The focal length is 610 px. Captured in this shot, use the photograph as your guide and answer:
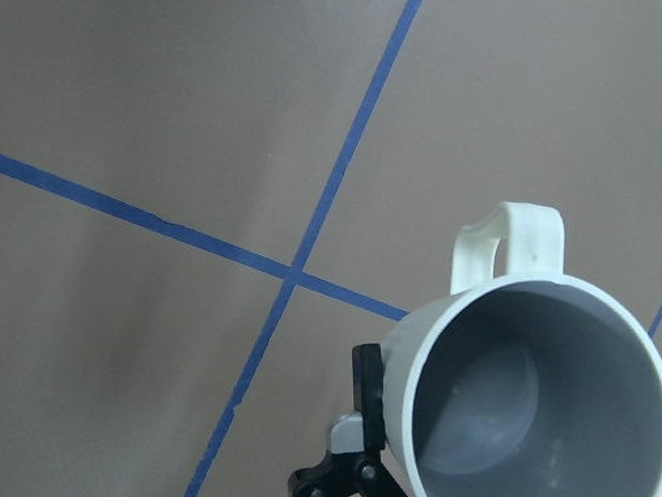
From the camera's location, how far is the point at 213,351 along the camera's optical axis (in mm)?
417

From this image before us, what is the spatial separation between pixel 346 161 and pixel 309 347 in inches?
5.42

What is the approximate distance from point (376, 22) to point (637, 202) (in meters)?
0.311

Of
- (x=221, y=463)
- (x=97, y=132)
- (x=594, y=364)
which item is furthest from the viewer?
(x=221, y=463)

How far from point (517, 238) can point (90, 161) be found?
10.40 inches

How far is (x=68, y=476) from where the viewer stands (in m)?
0.396

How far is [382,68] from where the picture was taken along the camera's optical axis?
0.416 m

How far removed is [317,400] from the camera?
46.1cm

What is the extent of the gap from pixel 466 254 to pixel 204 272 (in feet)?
0.740

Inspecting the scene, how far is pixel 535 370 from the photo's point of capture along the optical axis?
22.5cm

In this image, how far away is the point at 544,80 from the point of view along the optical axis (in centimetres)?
47.4

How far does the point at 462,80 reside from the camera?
1.457 ft

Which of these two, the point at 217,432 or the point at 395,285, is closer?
the point at 217,432

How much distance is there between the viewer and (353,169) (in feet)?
1.398

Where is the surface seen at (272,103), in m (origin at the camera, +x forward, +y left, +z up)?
(0.391, 0.037, 0.093)

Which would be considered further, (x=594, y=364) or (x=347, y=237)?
(x=347, y=237)

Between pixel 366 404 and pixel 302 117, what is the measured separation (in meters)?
0.258

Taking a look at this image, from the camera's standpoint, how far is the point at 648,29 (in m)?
0.506

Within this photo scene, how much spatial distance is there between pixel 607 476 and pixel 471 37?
0.338m

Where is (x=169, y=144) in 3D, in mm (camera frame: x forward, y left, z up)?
(371, 98, 63)

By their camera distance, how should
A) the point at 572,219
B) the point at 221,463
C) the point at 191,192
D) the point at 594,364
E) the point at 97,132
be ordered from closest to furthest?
the point at 594,364 → the point at 97,132 → the point at 191,192 → the point at 221,463 → the point at 572,219

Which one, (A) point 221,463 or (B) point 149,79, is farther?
(A) point 221,463

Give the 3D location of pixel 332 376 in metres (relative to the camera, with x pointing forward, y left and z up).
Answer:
(0.461, -0.002, -0.097)
